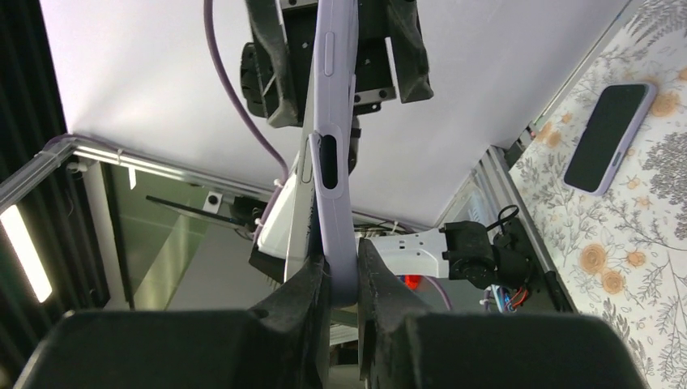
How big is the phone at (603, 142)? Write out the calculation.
Actual size ≈ 14.8 cm
Edge pixels: (580, 189), (633, 84)
Size in the image = √((633 − 580)² + (189 − 84)²) = 118 px
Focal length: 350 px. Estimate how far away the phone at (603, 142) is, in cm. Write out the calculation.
Distance = focal length × actual size / size in the image = 350 × 14.8 / 118 = 43.9 cm
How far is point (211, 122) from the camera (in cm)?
76.9
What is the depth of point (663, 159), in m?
0.40
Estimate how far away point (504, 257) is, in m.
0.54
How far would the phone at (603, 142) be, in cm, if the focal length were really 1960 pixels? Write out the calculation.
Distance = focal length × actual size / size in the image = 1960 × 14.8 / 118 = 245.8 cm
